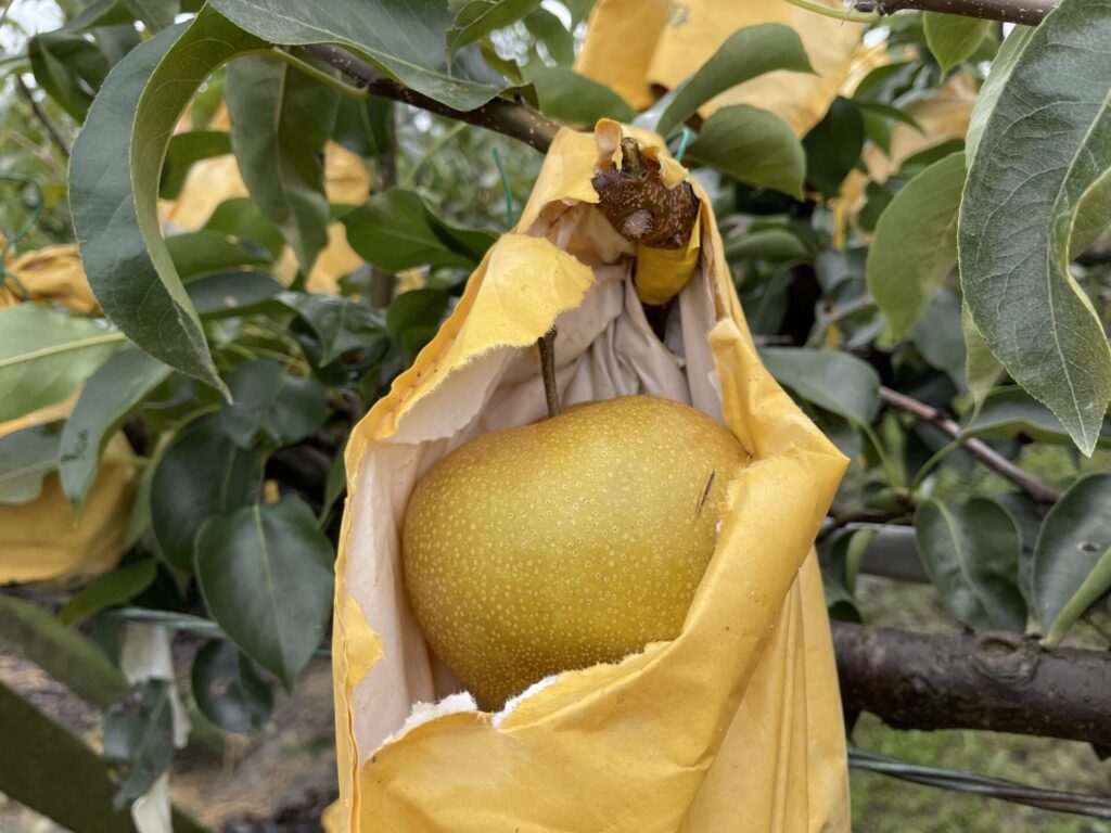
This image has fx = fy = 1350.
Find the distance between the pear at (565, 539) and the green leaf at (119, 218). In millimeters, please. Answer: My estimate is 145 mm.
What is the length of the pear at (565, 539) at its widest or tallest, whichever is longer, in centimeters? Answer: It measures roughly 9 cm.
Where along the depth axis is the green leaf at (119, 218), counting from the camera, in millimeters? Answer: Estimated at 356 mm.
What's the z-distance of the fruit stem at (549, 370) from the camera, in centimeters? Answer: The depth is 38 cm.
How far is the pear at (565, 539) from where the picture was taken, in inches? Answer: About 13 in from the camera.
